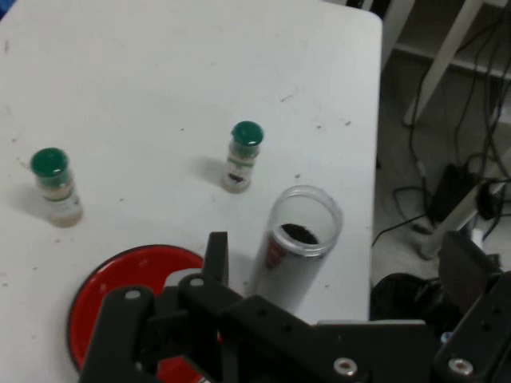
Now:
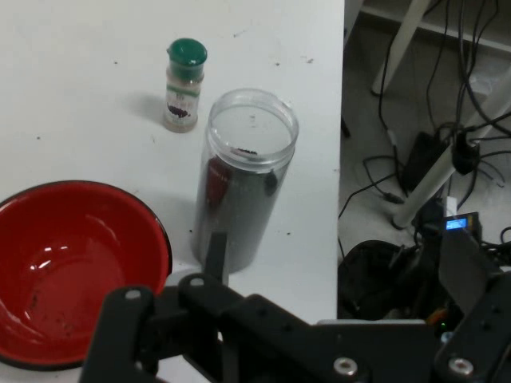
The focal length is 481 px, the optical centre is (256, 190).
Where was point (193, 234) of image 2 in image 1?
[249, 287]
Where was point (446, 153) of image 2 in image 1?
[471, 196]
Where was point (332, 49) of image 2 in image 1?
[367, 113]
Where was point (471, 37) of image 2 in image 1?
[500, 73]
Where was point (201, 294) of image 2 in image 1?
on the gripper
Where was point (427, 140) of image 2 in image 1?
[455, 172]
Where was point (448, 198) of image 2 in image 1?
[474, 230]
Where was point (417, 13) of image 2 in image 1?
[448, 54]
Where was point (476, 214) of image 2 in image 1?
[497, 255]
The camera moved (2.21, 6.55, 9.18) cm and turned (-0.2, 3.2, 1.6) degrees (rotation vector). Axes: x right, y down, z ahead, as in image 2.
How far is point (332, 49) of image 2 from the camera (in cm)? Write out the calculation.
Same point in image 1: (367, 113)
Lens distortion: small
Without the rotation = (367, 113) rotated by (0.2, -3.2, -1.6) degrees = (337, 109)
Disparity in y = 109 − 49 = 60 px
Pixels from centre = 109 − 190 = -81 px
Depth = (focal length × move down − pixels from centre × move ahead) ÷ disparity = (481 × 6.55 − (-81) × 9.18) ÷ 60 = (3150.55 − (-743.58)) ÷ 60 = 3894.13 ÷ 60 = 64.9 cm
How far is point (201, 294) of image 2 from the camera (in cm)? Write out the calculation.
Same point in image 1: it moves with the camera, so can't triangulate
Depth ≈ 13.2 cm
